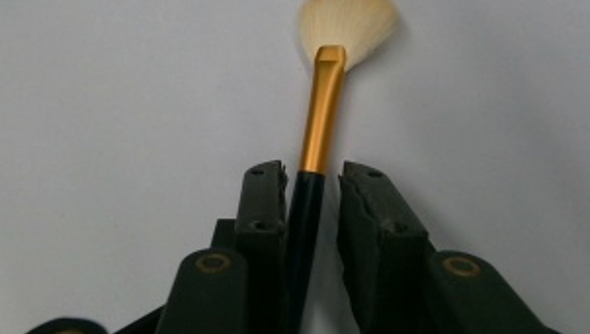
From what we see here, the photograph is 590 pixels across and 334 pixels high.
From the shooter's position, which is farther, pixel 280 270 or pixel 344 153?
pixel 344 153

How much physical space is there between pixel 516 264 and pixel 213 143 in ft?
0.269

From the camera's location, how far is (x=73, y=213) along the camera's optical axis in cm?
11.9

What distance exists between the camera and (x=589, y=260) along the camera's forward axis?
0.102 m

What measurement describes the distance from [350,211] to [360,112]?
3.9 cm

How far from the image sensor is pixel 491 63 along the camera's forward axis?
114 millimetres

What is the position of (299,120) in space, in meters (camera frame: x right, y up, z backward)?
(0.001, 0.013, -0.116)

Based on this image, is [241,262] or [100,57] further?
[100,57]

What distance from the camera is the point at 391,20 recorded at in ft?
0.383

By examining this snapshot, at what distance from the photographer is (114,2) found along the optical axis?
0.431 ft

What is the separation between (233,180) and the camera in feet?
0.377

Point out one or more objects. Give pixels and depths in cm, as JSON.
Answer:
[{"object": "brush", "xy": [323, 106], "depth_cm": 11.2}]

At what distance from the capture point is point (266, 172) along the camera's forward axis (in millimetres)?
91

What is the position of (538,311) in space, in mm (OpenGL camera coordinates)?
(56, -33, -101)

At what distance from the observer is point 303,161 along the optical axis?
0.364 ft

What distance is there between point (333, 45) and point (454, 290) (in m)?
0.074

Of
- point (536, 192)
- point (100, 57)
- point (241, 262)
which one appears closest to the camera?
point (241, 262)

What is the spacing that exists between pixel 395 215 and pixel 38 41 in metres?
0.126
